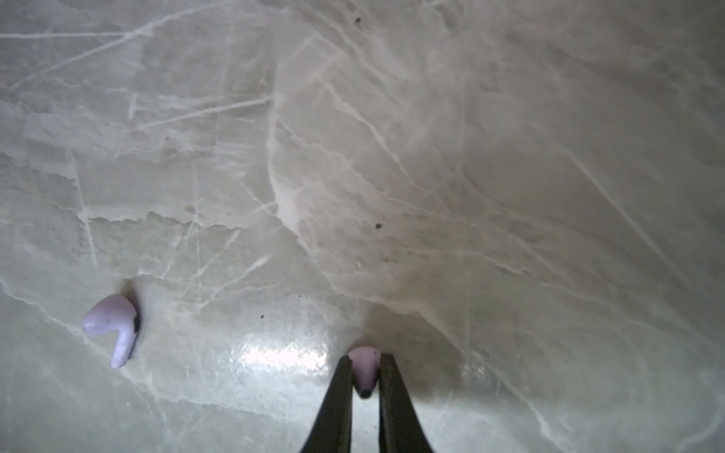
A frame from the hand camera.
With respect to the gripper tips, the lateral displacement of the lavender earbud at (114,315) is 11 centimetres to the left.
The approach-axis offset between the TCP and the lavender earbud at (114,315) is 2 centimetres.
